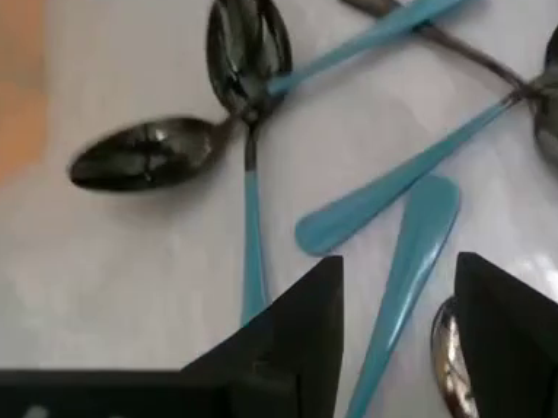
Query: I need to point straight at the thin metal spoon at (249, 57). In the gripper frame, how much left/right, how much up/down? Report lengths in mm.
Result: You'd move 54 mm to the left and 40 mm up.
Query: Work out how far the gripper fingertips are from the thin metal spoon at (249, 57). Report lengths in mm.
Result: It's 141 mm.
